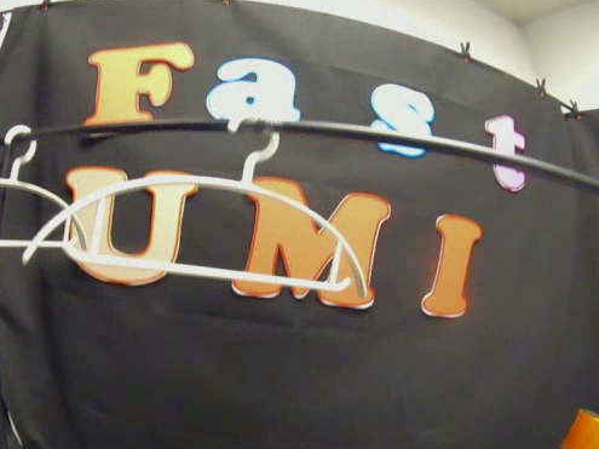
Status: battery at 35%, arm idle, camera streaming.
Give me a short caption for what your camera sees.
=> White hangers hang from a dark rail in front of a black cloth backdrop decorated with colourful letters.
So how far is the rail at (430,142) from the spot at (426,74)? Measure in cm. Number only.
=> 83.1
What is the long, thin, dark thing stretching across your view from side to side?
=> A rail
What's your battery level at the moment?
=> 35%
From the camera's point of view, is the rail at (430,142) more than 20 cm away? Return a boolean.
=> True
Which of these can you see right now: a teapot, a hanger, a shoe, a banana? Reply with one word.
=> Hanger
